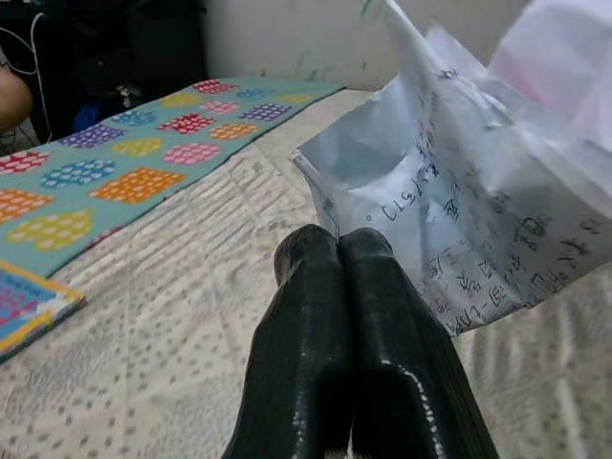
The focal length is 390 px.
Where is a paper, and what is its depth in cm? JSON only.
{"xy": [485, 203], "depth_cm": 9.3}
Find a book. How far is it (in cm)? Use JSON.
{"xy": [34, 301], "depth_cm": 46.2}
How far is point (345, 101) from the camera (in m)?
1.229
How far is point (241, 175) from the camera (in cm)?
77.8
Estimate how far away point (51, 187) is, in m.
0.751
